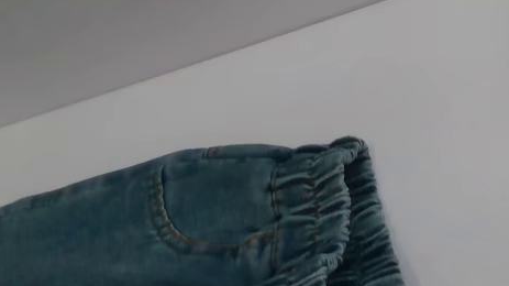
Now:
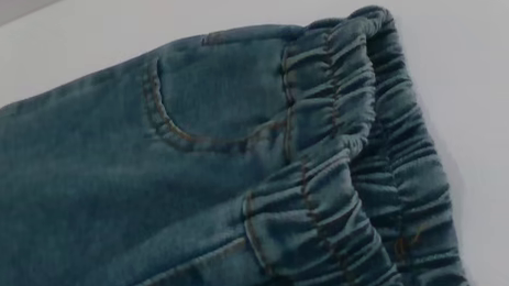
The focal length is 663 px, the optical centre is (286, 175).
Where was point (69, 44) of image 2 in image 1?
[82, 146]
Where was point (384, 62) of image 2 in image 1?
[358, 185]
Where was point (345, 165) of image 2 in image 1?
[322, 281]
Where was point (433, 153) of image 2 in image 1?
[397, 272]
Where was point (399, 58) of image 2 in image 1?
[372, 183]
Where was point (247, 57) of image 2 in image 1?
[242, 173]
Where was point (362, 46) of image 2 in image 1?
[340, 174]
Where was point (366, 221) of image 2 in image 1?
out of view
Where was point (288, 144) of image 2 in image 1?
[274, 255]
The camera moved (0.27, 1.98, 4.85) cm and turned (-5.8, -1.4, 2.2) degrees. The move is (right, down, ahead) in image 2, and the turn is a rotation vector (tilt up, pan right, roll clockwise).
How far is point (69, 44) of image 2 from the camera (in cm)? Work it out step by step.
In image 1: (82, 146)
Lens distortion: small
Corrected for the turn = (82, 146) rotated by (5.8, 1.4, -2.2) degrees = (96, 86)
Disparity in y = 86 - 44 = 42 px
Pixels from centre = 86 - 175 = -89 px
Depth = (focal length * move down - pixels from centre * move ahead) / disparity = (663 * 1.98 - (-89) * 4.85) / 42 = (1312.74 - (-431.65)) / 42 = 1744.39 / 42 = 41.5 cm
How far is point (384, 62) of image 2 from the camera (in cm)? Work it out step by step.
In image 1: (358, 185)
Lens distortion: small
Corrected for the turn = (358, 185) rotated by (5.8, 1.4, -2.2) degrees = (374, 115)
Disparity in y = 115 - 62 = 53 px
Pixels from centre = 115 - 175 = -60 px
Depth = (focal length * move down - pixels from centre * move ahead) / disparity = (663 * 1.98 - (-60) * 4.85) / 53 = (1312.74 - (-291)) / 53 = 1603.74 / 53 = 30.3 cm
